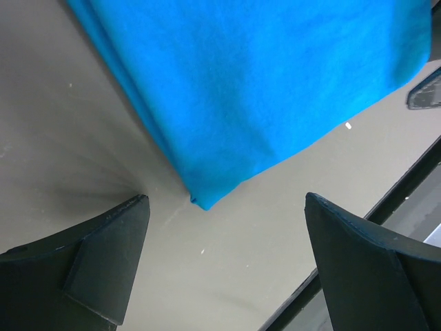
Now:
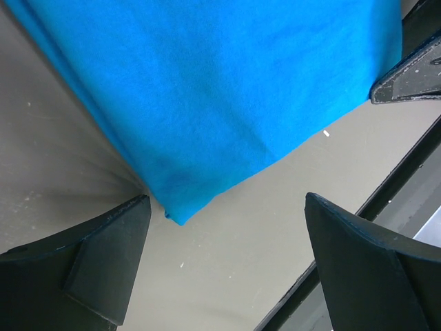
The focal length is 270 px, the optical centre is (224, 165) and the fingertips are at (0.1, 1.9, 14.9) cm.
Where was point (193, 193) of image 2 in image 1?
[220, 178]
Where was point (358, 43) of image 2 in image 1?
[387, 33]
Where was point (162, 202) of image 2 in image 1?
[190, 186]
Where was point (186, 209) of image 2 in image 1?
[212, 195]
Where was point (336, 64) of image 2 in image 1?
[365, 54]
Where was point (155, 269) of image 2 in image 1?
[176, 254]
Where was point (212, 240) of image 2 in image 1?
[232, 228]
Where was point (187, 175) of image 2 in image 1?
[216, 160]
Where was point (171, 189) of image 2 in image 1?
[199, 174]
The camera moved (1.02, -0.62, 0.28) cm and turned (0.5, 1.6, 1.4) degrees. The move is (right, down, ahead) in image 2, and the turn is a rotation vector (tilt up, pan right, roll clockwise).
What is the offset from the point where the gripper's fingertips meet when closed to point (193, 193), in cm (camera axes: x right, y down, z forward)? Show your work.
In image 1: (220, 178)
Lens distortion: small
Corrected for the turn = (220, 178) rotated by (-0.5, -1.6, -1.4) degrees = (213, 181)
Disparity in x = 213 - 193 = 20 px
Pixels from centre = 213 - 224 = -11 px
Depth = (focal length × move right - pixels from centre × move ahead) / disparity = (270 × 1.02 - (-11) × 0.28) / 20 = (275.4 - (-3.08)) / 20 = 278.48 / 20 = 13.9 cm
Right of the camera = (x - centre x) × depth / focal length = (193 - 224) × 13.9 / 270 = -1.6 cm
Down from the camera = (y - centre y) × depth / focal length = (193 - 165) × 13.9 / 270 = 1.4 cm
Offset = (right, down, depth) - fingertips = (-1.6, 1.4, 13.9) - (0.1, 1.9, 14.9) = (-1.7, -0.5, -1.0) cm
Is that point where the fingertips would close? maybe
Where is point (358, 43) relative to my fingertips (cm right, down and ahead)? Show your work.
In image 1: (387, 33)
Lens distortion: small
Corrected for the turn = (387, 33) rotated by (-0.5, -1.6, -1.4) degrees = (373, 34)
Disparity in x = 373 - 358 = 15 px
Pixels from centre = 373 - 224 = 149 px
Depth = (focal length × move right - pixels from centre × move ahead) / disparity = (270 × 1.02 - 149 × 0.28) / 15 = (275.4 - 41.72) / 15 = 233.68 / 15 = 15.6 cm
Right of the camera = (x - centre x) × depth / focal length = (358 - 224) × 15.6 / 270 = 7.7 cm
Down from the camera = (y - centre y) × depth / focal length = (43 - 165) × 15.6 / 270 = -7.0 cm
Offset = (right, down, depth) - fingertips = (7.7, -7.0, 15.6) - (0.1, 1.9, 14.9) = (7.6, -8.9, 0.7) cm
Is that point where the fingertips would close? no
